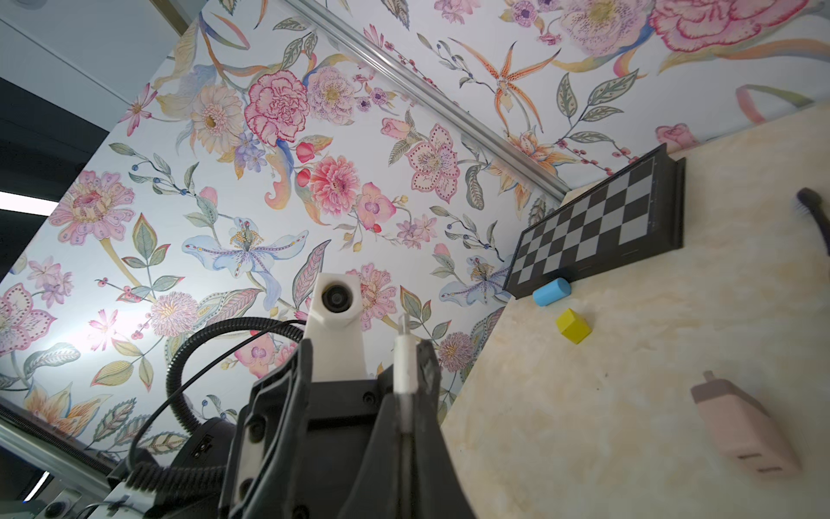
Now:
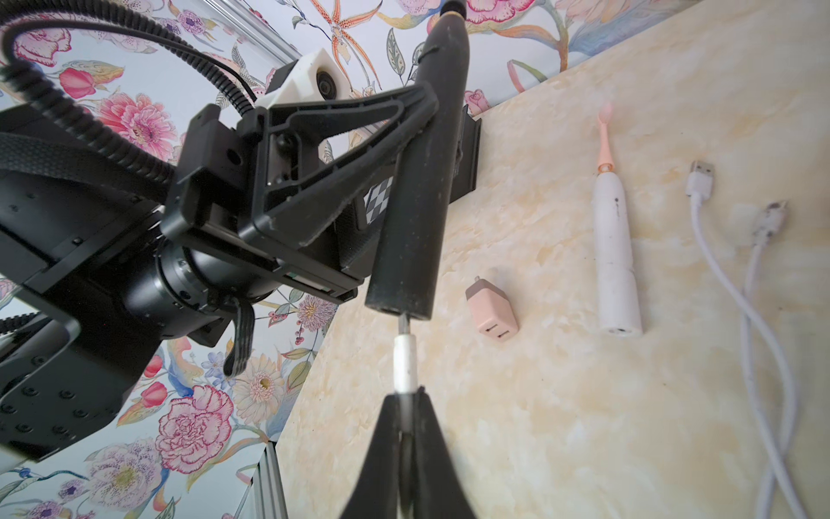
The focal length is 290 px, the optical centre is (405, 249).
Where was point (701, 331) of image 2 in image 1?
out of view
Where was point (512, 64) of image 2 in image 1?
[746, 90]
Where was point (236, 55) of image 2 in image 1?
[408, 117]
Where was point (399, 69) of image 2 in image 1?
[568, 112]
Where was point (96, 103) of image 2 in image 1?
[313, 166]
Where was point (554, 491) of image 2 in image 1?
out of view
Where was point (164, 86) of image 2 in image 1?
[356, 149]
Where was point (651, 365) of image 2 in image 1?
out of view
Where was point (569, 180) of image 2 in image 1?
out of view
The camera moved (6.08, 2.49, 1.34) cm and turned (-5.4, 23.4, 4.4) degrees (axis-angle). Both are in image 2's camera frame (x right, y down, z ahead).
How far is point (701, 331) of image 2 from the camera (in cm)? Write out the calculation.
Same point in image 1: out of view, so can't triangulate
Depth by eye ≈ 18.1 cm
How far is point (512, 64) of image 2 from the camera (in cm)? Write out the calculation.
Same point in image 1: (746, 90)
Lens distortion: small, but non-square pixels can throw off triangulation
Depth by eye ≈ 44.9 cm
